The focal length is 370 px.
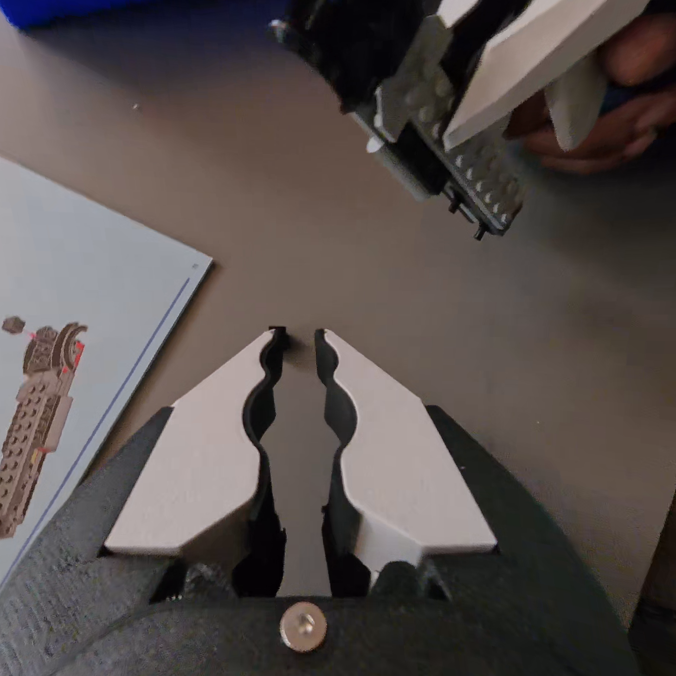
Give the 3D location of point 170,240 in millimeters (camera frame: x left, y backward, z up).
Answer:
(83, -181, 46)

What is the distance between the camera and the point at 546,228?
0.745ft

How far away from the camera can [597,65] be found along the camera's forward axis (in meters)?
0.151

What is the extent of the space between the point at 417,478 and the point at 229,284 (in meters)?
0.137

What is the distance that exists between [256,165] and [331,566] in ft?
0.652

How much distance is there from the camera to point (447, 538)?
2.52 inches

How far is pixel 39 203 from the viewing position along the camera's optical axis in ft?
0.569

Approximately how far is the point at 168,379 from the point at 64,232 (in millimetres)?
88

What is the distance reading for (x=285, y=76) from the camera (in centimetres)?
22.6

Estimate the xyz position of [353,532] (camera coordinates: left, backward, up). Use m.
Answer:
(-0.003, -0.069, -0.038)

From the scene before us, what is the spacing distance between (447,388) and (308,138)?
153 mm

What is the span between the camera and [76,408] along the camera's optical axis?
0.484 feet

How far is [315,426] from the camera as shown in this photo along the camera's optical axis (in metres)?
0.167

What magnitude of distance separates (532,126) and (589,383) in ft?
0.431

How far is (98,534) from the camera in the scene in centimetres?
5.9

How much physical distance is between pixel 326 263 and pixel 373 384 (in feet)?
0.343

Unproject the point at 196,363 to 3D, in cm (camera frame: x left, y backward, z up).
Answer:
(6.6, -16.5, -1.3)

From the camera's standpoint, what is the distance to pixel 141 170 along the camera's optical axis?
0.190 metres
